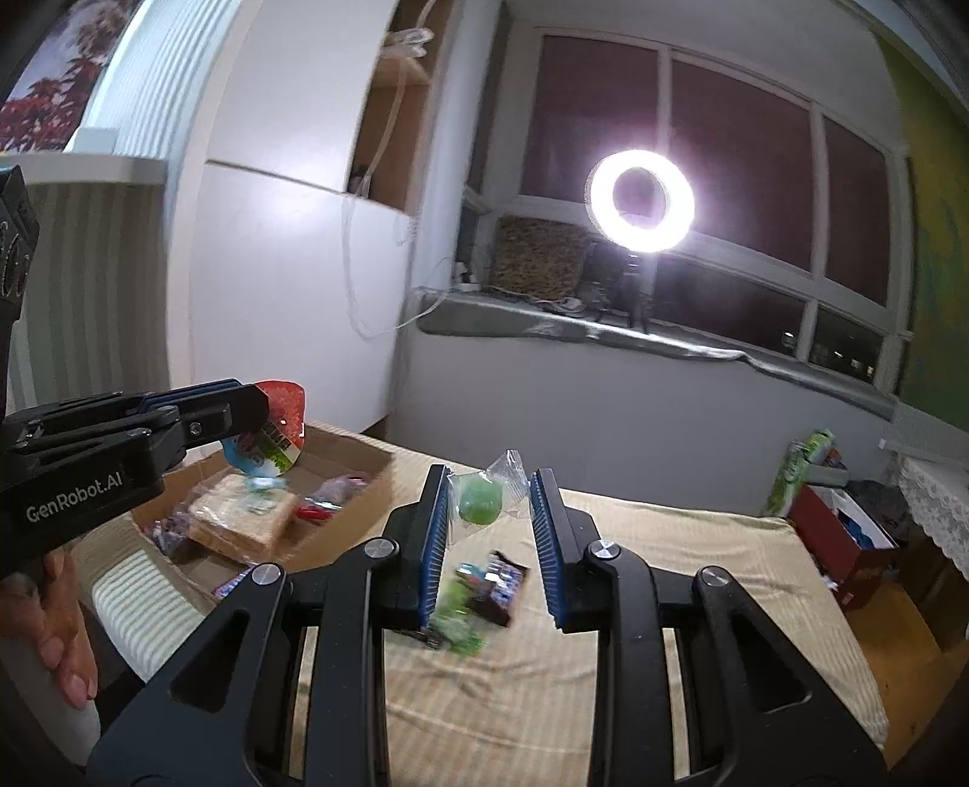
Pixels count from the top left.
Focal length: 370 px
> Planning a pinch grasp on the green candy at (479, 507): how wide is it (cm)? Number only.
1.3
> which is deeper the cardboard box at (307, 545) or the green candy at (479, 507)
cardboard box
